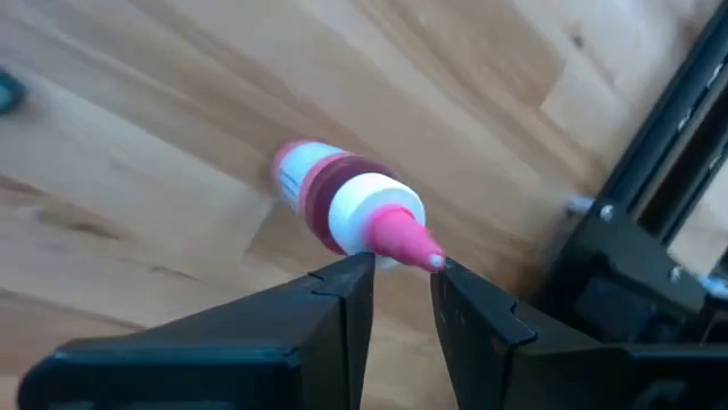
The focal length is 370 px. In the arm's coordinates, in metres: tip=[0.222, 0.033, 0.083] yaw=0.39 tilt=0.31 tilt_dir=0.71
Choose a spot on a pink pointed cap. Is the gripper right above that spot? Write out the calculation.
Pink pointed cap: at (400, 239)
Spot straight below the gripper: (336, 190)
Offset right in the picture ≈ -0.004 m
Offset up in the picture ≈ 0.010 m (measured parallel to the ground, though from here the point appears below the landing spot)
Picture right, in the arm's axes = (cos(yaw), sin(yaw)) = (cos(0.39), sin(0.39)) = (0.925, 0.380)
Picture up, in the arm's axes = (-sin(yaw), cos(yaw)) = (-0.380, 0.925)
Move = offset right · picture right + offset up · picture up = -0.004 · (0.925, 0.380) + 0.010 · (-0.380, 0.925) = (-0.007, 0.008) m
Goal = tip + move = (0.222, 0.033) + (-0.007, 0.008) = (0.215, 0.041) m
Length of the move = √((-0.007)² + 0.008²) = 0.011 m
Lined up (within 0.02 m)? 0.011 < 0.02, so yes
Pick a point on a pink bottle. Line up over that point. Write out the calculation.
Pink bottle: at (360, 208)
Spot straight below the gripper: (336, 190)
Offset right in the picture ≈ -0.012 m (measured parallel to the ground, though from here the point appears right of the landing spot)
Offset up in the picture ≈ 0.016 m (measured parallel to the ground, though from here the point appears below the landing spot)
Picture right, in the arm's axes = (cos(yaw), sin(yaw)) = (cos(0.39), sin(0.39)) = (0.925, 0.380)
Picture up, in the arm's axes = (-sin(yaw), cos(yaw)) = (-0.380, 0.925)
Move = offset right · picture right + offset up · picture up = -0.012 · (0.925, 0.380) + 0.016 · (-0.380, 0.925) = (-0.017, 0.010) m
Goal = tip + move = (0.222, 0.033) + (-0.017, 0.010) = (0.205, 0.043) m
Length of the move = √((-0.017)² + 0.010²) = 0.01972 m
Already lined up (within 0.02 m)? 0.01972 < 0.02, so yes
